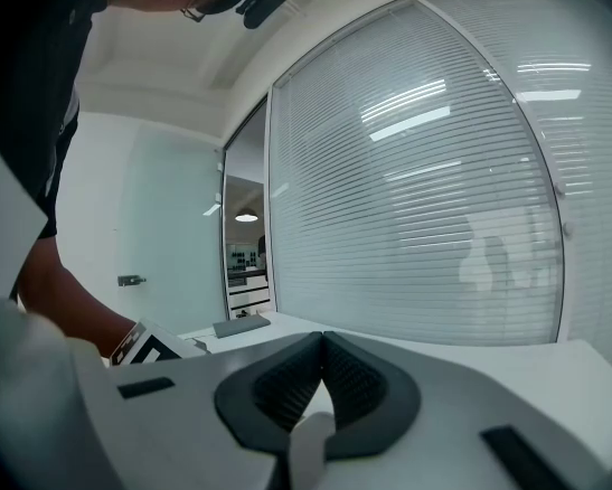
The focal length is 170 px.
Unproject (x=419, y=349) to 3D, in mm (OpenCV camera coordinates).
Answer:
(299, 283, 350)

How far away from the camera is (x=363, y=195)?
0.530 meters

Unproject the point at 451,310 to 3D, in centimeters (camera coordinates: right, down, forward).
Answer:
(38.2, 17.4, 33.6)

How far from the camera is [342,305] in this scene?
58.9cm

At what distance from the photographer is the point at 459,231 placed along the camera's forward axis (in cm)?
32.9

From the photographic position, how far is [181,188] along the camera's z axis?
1317 mm

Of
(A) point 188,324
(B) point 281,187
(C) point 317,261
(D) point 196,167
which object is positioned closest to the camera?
(C) point 317,261

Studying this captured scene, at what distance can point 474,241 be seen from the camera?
30.1 cm

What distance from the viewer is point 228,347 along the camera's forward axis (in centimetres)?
48.4

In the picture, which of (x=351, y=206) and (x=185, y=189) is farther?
(x=185, y=189)

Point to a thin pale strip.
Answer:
(304, 456)

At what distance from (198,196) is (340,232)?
57.82 inches

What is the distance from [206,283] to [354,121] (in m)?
1.632

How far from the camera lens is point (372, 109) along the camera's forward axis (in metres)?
0.487

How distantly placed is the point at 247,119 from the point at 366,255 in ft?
5.008

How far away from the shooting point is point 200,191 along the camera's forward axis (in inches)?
57.09

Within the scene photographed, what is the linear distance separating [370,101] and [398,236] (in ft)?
1.686
